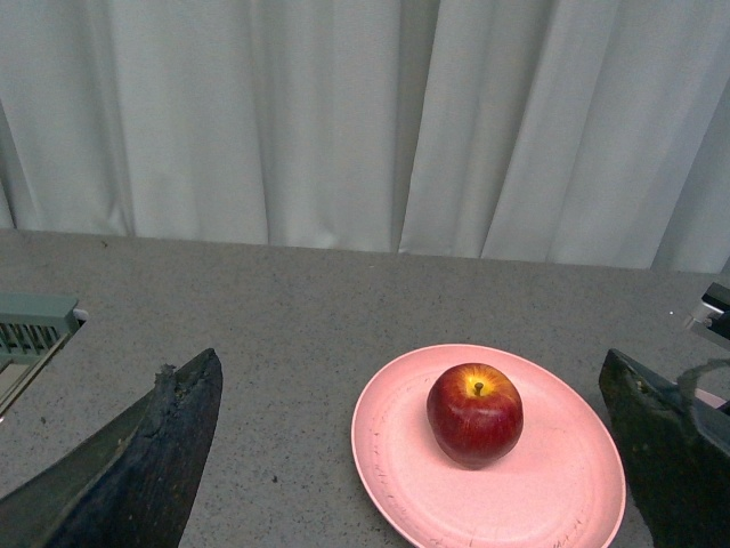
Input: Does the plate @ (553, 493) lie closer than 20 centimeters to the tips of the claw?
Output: no
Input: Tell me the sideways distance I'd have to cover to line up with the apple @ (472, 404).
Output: 0.075 meters to the right, roughly.
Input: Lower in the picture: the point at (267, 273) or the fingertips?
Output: The fingertips are lower in the picture.
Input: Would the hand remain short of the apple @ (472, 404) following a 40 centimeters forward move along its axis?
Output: no
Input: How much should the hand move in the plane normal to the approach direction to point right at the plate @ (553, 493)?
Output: Move 0.146 meters to the right and 0.270 meters down.
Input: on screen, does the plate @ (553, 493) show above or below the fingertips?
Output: In the camera image, the plate @ (553, 493) is below the fingertips.
